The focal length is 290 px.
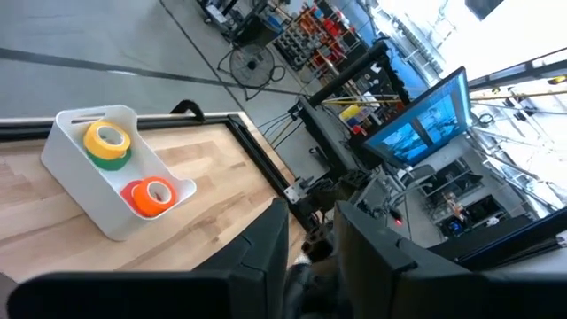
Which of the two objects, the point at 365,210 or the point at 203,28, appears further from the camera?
the point at 203,28

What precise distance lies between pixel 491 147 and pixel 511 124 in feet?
1.42

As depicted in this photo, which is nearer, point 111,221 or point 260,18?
point 111,221

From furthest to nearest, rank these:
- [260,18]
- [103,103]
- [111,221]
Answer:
[260,18] → [103,103] → [111,221]

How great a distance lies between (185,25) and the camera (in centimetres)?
348.4

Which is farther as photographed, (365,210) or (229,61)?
(229,61)

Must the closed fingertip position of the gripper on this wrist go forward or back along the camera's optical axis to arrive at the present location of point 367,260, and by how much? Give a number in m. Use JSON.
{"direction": "back", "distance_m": 0.036}

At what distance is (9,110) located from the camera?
1.30 m

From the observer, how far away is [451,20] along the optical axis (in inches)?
156.44

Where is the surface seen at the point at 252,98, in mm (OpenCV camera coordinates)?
(-429, -794, 3621)

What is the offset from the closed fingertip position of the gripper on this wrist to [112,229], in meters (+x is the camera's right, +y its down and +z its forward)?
(-0.254, 0.077, 0.291)

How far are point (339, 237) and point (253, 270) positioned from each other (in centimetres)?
4.6

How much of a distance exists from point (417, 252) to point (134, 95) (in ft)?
7.51

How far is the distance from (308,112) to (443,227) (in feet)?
15.29

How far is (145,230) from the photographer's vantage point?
466 mm

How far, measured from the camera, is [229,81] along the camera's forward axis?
3.40 metres

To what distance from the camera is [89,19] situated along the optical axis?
2.16 meters

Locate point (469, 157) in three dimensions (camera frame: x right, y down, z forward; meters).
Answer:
(3.026, -0.074, 4.679)

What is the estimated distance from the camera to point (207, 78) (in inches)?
119.73

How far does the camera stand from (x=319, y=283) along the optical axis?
257mm

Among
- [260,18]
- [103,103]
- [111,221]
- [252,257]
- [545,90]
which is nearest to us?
[252,257]

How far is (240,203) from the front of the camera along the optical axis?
70.5cm

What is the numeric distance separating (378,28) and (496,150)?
2711mm

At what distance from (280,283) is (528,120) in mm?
5454

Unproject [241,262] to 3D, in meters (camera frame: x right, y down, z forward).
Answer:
(-0.009, 0.021, 0.061)

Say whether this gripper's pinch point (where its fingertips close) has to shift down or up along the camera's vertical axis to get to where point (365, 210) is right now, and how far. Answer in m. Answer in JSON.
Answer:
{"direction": "down", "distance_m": 0.053}

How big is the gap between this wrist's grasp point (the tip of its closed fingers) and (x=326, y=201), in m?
0.71
